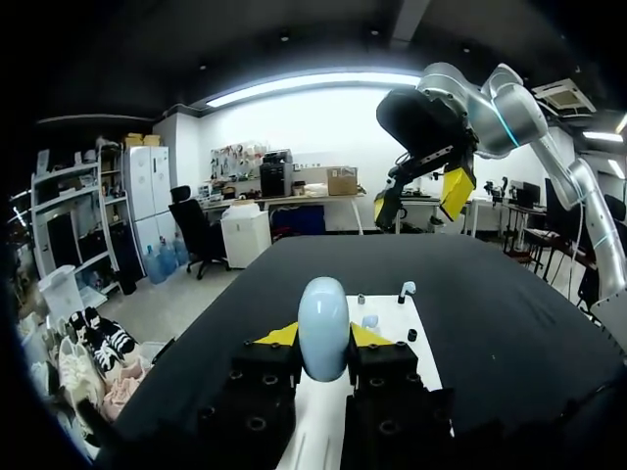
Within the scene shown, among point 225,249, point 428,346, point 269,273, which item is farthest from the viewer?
point 225,249

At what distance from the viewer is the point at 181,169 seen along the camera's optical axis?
8.748 ft

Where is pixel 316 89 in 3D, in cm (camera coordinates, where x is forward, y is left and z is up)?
(255.3, 17.3, 246.2)

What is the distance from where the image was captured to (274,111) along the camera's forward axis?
272.5cm

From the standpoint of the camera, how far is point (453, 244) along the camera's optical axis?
54.4cm

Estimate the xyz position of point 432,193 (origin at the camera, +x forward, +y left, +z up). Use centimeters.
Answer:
(232.0, -132.2, 67.5)

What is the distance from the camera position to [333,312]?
9.1cm

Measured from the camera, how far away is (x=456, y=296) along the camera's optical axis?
0.296 m

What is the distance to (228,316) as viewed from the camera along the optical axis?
11.11 inches

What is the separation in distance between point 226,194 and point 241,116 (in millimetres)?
1408

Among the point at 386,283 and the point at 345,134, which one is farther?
the point at 345,134

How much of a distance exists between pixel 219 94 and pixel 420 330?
3809mm

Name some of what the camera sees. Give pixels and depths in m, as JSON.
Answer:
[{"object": "closed case", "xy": [323, 327], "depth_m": 0.086}]

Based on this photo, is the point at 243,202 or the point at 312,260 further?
the point at 243,202

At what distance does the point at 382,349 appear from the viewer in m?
0.081

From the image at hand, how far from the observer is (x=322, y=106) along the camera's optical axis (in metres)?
2.631

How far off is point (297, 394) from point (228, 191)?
137.04 inches

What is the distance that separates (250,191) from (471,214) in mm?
3412
